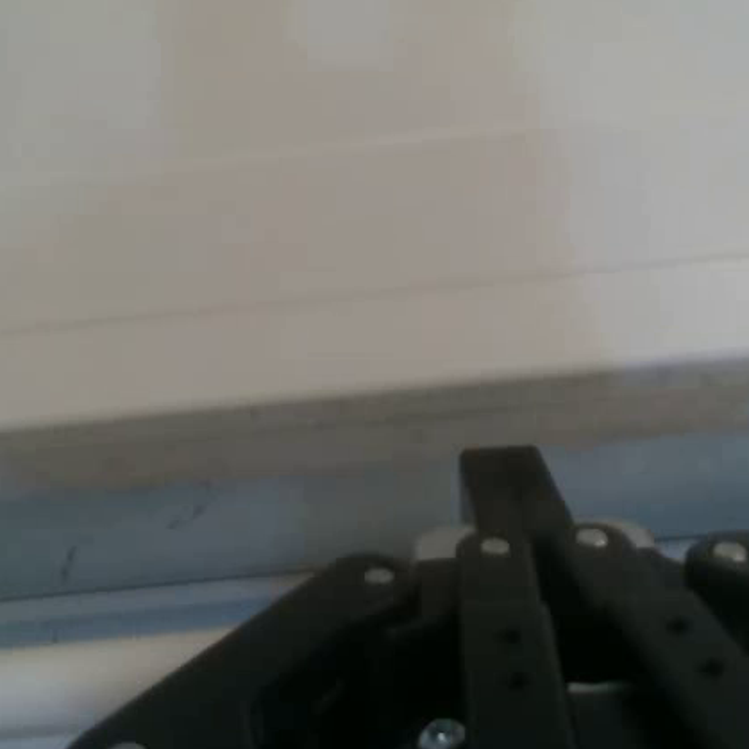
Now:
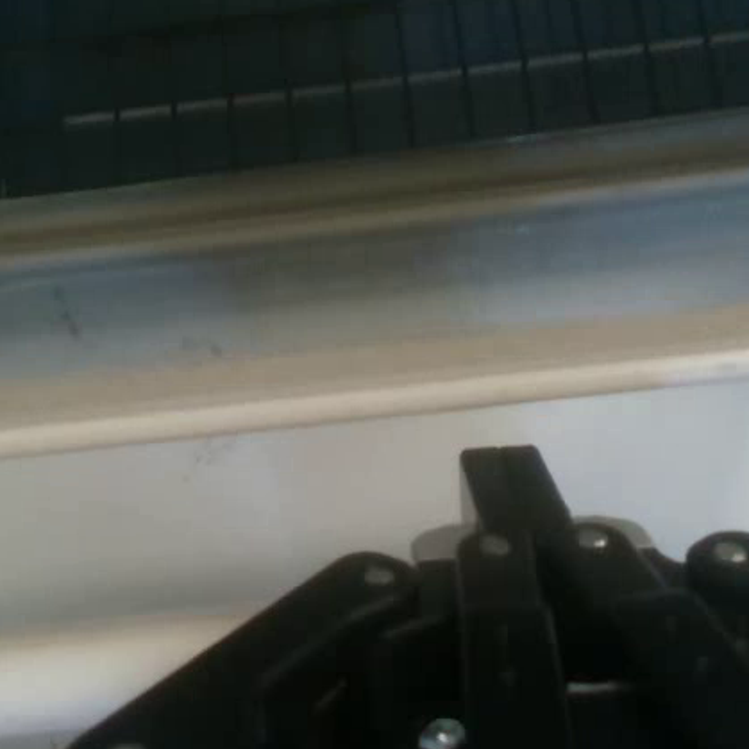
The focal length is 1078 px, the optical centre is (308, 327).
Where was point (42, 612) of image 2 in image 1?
out of view
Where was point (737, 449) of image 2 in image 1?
out of view
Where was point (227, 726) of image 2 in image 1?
on the gripper
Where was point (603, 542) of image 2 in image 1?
on the gripper
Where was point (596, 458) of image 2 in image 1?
out of view
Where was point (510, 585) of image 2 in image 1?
on the gripper
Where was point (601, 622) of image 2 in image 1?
on the gripper
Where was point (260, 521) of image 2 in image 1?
out of view
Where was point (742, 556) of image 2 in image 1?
on the gripper
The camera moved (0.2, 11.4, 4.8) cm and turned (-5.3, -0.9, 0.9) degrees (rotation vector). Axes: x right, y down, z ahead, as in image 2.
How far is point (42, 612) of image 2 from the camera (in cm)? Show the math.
Same point in image 1: out of view, so can't triangulate
Depth by eye ~ 42.5 cm
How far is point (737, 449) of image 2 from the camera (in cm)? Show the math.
Same point in image 1: out of view, so can't triangulate
Depth by eye ~ 41.9 cm
